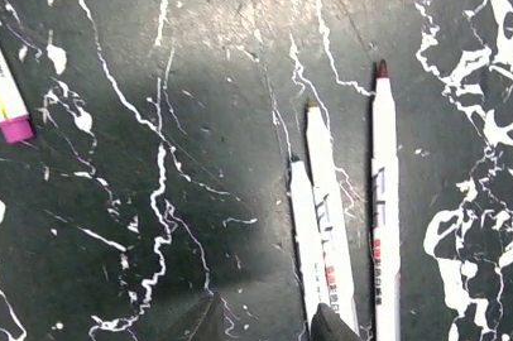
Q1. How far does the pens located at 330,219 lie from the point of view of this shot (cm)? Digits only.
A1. 19.1

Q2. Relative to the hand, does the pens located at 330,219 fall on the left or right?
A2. right

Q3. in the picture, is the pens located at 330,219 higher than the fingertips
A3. yes

